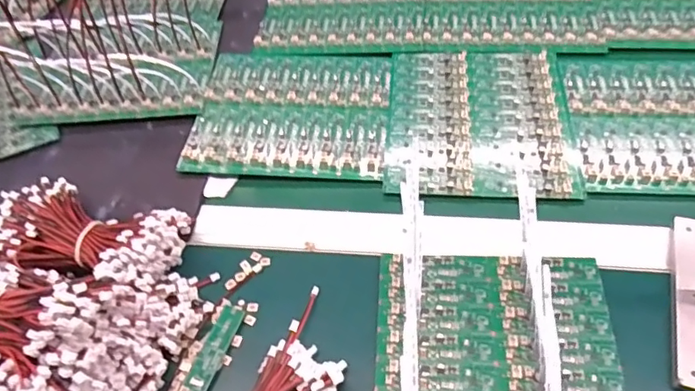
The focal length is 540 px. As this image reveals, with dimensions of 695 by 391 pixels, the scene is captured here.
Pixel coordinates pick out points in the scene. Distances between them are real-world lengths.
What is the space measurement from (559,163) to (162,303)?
35.6 centimetres

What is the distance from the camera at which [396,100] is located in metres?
0.55

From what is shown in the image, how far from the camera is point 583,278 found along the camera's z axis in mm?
412

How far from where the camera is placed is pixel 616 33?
0.58 meters

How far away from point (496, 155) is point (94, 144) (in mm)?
394

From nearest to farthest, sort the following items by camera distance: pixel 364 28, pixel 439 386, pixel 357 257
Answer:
1. pixel 439 386
2. pixel 357 257
3. pixel 364 28

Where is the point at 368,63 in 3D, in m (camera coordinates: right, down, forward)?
(0.022, -0.144, 0.590)

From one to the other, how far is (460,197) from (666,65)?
0.27m

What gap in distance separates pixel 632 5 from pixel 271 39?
1.340ft

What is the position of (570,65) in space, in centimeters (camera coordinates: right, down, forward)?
(23.0, -13.3, 55.6)

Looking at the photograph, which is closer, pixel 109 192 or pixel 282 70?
pixel 109 192

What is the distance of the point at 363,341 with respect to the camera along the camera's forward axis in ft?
1.32

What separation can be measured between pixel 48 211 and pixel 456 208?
346mm

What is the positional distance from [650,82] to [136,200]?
50.4cm

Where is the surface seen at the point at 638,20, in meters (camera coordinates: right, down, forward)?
(0.317, -0.191, 0.589)

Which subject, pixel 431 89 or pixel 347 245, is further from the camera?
pixel 431 89

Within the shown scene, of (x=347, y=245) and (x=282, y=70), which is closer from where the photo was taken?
(x=347, y=245)

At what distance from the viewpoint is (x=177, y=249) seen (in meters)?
0.45

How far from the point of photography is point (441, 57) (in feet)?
1.91

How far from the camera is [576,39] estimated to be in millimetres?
579

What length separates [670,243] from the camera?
0.42 meters

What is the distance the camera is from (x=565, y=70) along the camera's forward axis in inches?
21.74

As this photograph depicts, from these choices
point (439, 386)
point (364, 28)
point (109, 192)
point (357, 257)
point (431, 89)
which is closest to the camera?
point (439, 386)
